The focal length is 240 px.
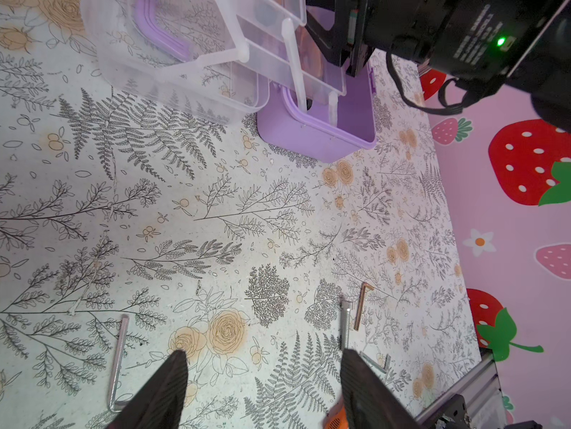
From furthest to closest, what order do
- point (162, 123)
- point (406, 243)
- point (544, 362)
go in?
point (544, 362), point (406, 243), point (162, 123)

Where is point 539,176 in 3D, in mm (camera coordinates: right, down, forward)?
(538, -75, 564)

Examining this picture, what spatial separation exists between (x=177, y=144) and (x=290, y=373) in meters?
0.263

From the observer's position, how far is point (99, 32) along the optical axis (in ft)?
0.697

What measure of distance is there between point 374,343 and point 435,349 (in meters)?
0.187

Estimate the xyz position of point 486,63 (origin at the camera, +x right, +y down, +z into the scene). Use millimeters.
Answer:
(150, -105, 200)

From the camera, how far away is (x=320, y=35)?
0.844 feet

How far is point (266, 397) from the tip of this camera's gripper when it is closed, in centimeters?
19.6

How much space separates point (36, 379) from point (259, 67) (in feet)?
0.895

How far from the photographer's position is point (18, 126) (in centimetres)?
16.8

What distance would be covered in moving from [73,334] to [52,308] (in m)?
0.023

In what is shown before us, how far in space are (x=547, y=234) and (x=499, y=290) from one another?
0.145 m

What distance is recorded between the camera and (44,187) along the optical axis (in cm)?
17.0

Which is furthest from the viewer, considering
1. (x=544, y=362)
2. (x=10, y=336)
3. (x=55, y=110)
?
(x=544, y=362)

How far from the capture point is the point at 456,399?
0.448 m

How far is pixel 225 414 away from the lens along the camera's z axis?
0.214 m

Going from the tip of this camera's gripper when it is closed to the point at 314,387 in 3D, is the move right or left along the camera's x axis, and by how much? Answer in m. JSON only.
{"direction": "right", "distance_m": 0.042}

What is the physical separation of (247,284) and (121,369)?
0.126 m

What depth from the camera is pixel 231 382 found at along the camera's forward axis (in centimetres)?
22.3

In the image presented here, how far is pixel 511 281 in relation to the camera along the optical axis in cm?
58.7

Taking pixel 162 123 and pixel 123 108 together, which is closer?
pixel 123 108

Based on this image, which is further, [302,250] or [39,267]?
[302,250]

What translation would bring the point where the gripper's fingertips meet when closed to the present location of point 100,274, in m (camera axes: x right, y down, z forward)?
(-0.141, -0.010, 0.088)

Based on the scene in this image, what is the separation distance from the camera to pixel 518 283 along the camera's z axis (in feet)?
1.897

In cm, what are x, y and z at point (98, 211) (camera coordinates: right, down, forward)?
(-15.6, -0.2, 18.8)

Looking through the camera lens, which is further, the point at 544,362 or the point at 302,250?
the point at 544,362

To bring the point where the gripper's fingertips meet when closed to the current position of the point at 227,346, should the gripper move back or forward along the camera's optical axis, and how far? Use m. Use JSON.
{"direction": "forward", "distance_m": 0.137}
